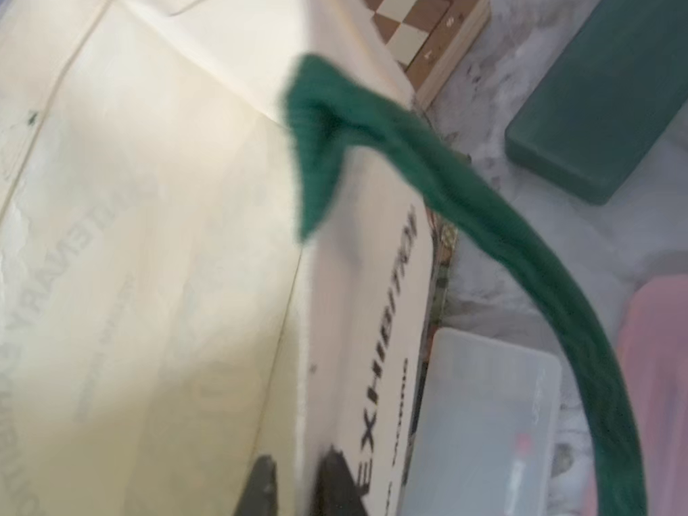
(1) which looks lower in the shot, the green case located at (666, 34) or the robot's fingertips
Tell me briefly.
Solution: In the shot, the robot's fingertips appear lower than the green case located at (666, 34).
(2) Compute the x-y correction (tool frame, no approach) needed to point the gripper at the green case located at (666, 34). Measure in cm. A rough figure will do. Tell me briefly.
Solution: Approximately 21 centimeters right and 6 centimeters up.
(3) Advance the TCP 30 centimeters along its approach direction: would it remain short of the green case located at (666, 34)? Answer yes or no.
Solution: No
